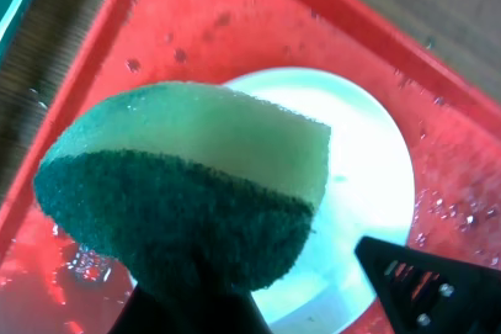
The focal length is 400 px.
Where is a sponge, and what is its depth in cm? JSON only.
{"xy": [181, 179], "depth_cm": 6.8}
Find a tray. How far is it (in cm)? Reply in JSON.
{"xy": [222, 11], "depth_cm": 22.4}
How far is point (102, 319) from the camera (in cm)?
24.5
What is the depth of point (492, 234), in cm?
31.3
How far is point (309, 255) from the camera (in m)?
0.271
